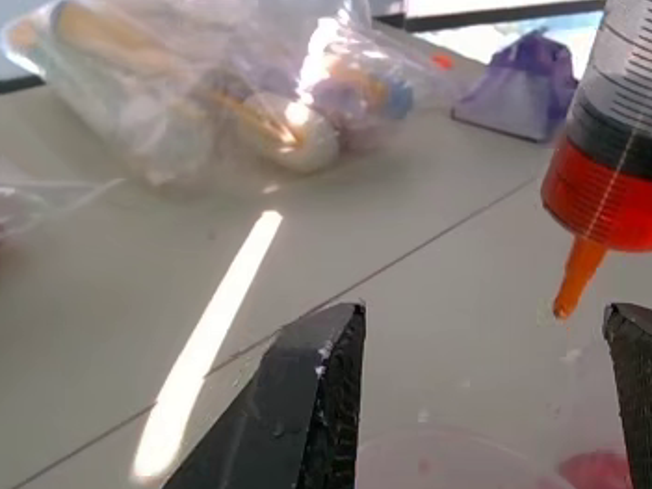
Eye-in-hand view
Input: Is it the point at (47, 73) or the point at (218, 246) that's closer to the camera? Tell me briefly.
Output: The point at (218, 246), it seems.
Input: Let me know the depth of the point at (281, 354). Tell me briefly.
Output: Roughly 81 millimeters from the viewpoint.
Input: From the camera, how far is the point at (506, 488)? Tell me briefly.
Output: 236 millimeters from the camera.
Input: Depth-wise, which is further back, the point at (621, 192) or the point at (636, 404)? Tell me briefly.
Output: The point at (621, 192), I'd say.
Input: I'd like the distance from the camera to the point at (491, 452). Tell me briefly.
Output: 235 millimeters from the camera.
